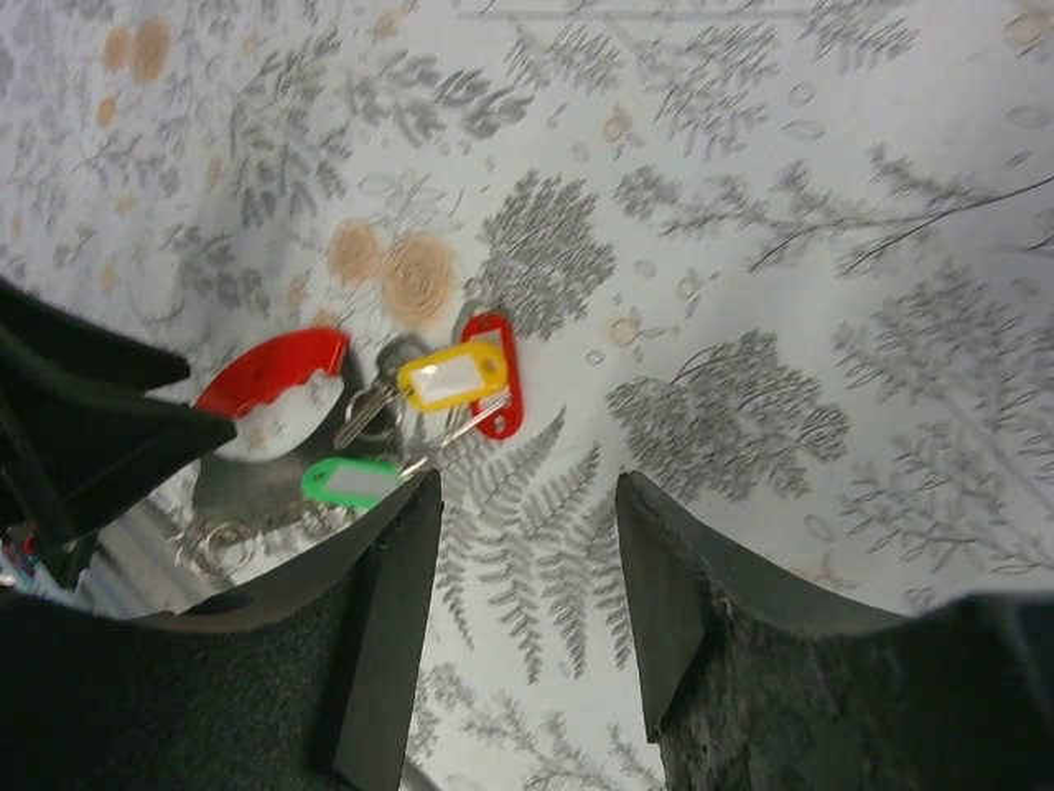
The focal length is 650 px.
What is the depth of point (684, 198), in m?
0.214
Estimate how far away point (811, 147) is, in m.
0.194
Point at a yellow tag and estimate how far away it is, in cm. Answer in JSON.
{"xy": [452, 378], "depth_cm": 24.7}
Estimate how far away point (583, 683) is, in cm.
22.8
